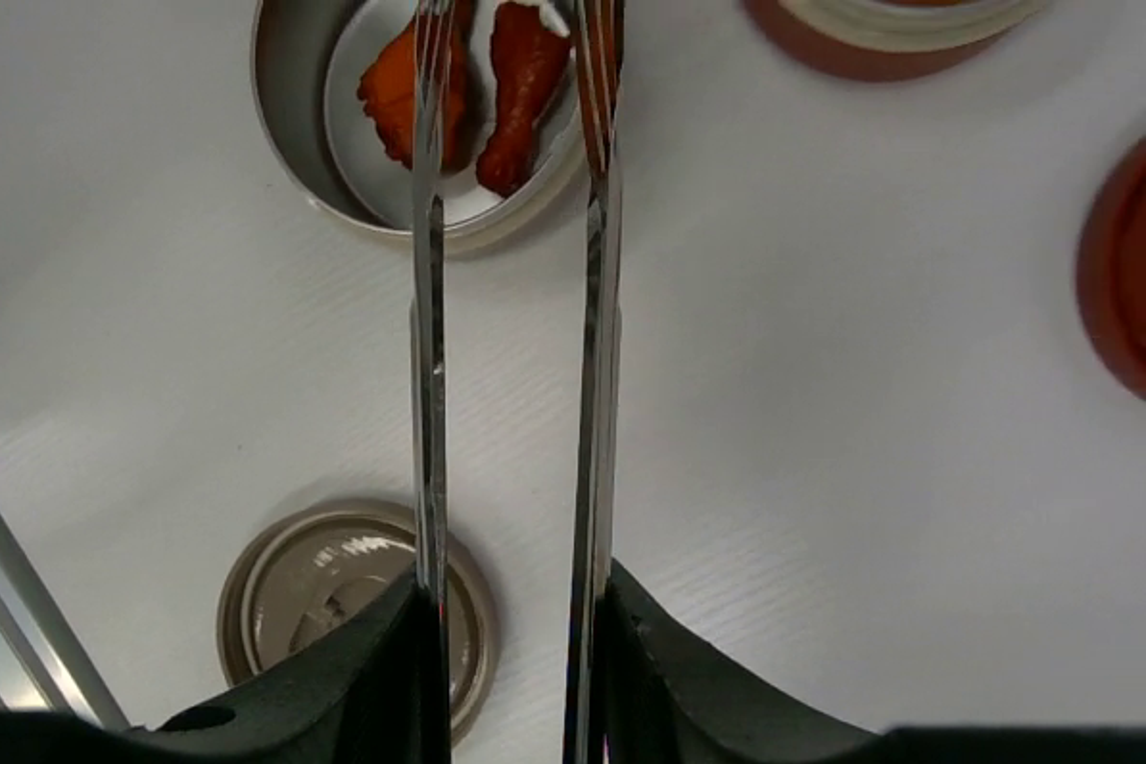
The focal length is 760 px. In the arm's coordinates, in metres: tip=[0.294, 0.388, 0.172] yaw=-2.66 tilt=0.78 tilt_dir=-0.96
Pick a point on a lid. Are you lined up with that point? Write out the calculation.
Lid: pixel (325, 561)
Spot straight below the gripper: (564, 480)
Offset right in the image ≈ -0.099 m
Offset up in the image ≈ -0.035 m
Image right, in the arm's axes = (cos(yaw), sin(yaw)) = (cos(-2.66), sin(-2.66)) = (-0.886, -0.463)
Image up, in the arm's axes = (-sin(yaw), cos(yaw)) = (0.463, -0.886)
Move = offset right × image right + offset up × image up = -0.099 × (-0.886, -0.463) + (-0.035) × (0.463, -0.886) = (0.072, 0.077) m
New position = tip + move = (0.294, 0.388) + (0.072, 0.077) = (0.366, 0.465) m
Distance to move = √(0.072² + 0.077²) = 0.105 m
Lined up (within 0.02 m)? 0.105 ≥ 0.02, so no
